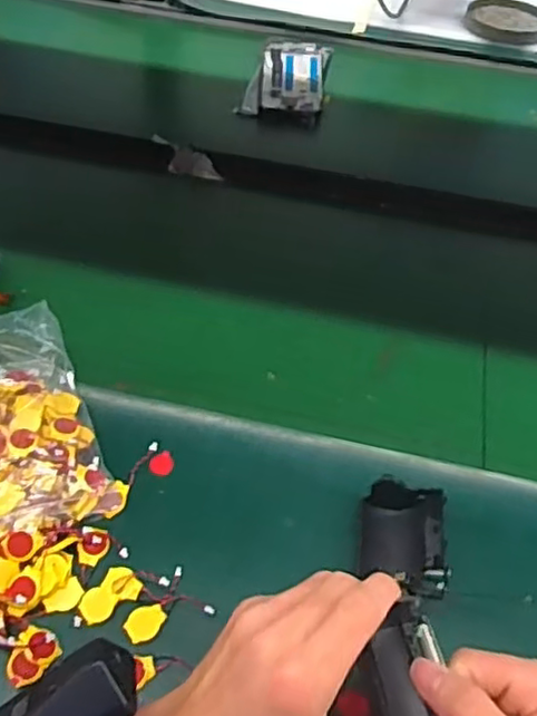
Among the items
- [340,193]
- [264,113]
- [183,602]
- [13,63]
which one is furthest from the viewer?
[13,63]

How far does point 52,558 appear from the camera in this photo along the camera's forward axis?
446 millimetres

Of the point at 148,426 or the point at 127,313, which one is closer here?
the point at 148,426

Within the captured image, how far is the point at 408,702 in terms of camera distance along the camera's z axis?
0.334 meters

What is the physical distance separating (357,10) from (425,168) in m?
0.284

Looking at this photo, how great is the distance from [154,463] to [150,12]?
0.746 meters

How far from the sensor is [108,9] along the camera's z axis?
0.978 m

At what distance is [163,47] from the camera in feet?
3.343

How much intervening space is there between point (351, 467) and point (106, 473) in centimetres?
16.8

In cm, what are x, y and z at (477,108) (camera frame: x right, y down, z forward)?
(29.6, -35.3, 101.3)

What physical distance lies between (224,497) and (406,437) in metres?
0.151

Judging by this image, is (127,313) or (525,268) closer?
(127,313)

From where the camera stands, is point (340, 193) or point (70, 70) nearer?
point (340, 193)

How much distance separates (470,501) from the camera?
0.493 m

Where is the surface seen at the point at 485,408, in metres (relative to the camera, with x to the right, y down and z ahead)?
(0.171, 0.040, 0.568)

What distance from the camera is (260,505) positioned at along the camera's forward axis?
0.493m

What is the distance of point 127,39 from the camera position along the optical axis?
39.35 inches

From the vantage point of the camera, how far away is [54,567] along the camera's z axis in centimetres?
44.3

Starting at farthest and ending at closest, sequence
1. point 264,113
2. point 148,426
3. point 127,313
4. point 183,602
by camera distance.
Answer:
point 264,113, point 127,313, point 148,426, point 183,602

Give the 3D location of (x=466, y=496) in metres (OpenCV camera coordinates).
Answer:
(0.135, 0.095, 0.494)

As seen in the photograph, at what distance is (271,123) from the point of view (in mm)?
822

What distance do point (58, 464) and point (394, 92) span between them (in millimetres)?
736

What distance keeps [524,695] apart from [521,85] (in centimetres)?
87.9
